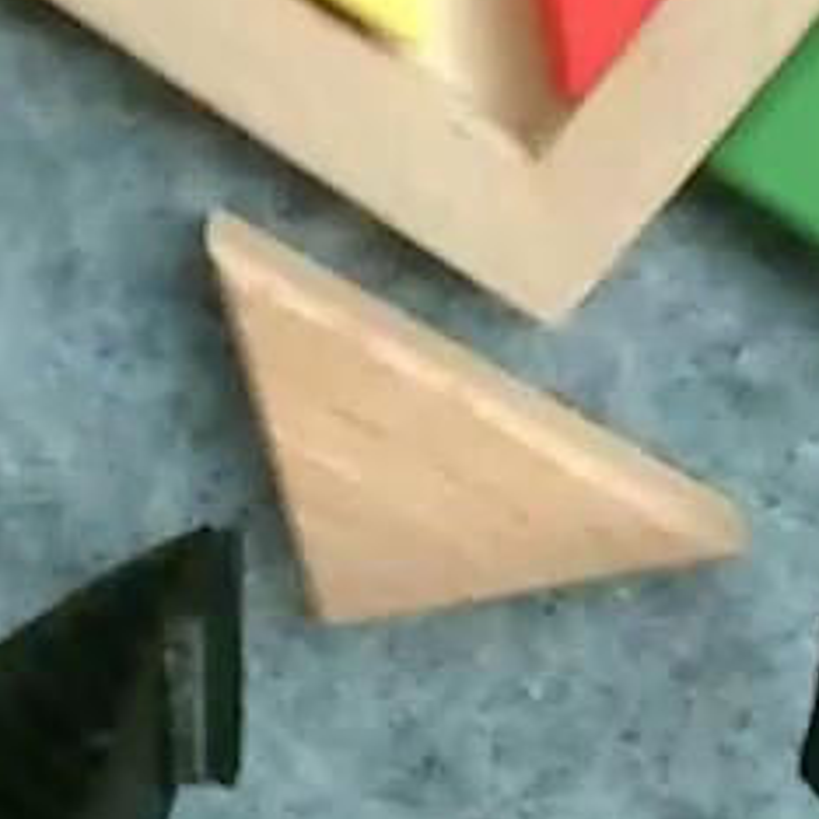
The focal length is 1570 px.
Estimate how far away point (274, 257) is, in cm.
11.8
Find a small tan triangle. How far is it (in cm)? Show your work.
Position in the image: (439, 481)
Endpoints: (343, 619), (488, 366)
Apparent size = √((488 − 343)² + (619 − 366)²) = 292 px
True size ≈ 2.4 cm
Distance from the camera = focal length × true size / apparent size = 1570 × 2.4 / 292 = 12.9 cm
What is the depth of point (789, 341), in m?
0.126
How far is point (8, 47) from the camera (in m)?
0.118
